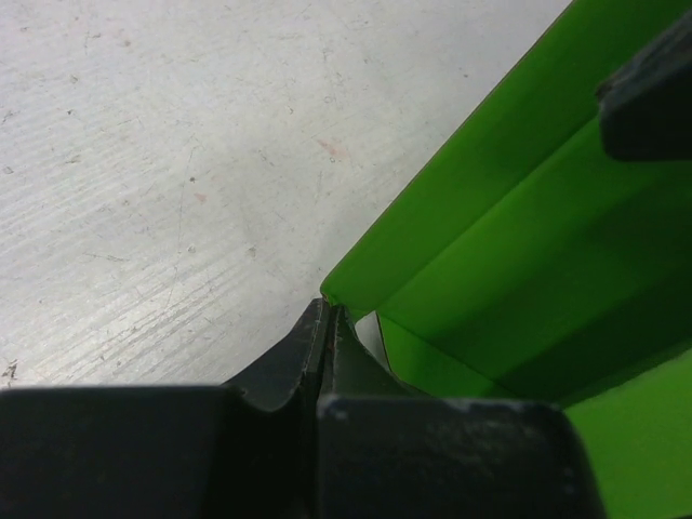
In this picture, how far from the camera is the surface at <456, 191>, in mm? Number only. 112
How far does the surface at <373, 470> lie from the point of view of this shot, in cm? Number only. 3.0
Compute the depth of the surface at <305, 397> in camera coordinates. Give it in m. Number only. 0.072
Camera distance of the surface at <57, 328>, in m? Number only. 0.132
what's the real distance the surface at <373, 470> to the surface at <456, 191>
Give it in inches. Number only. 3.7
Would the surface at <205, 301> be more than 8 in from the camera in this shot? No.
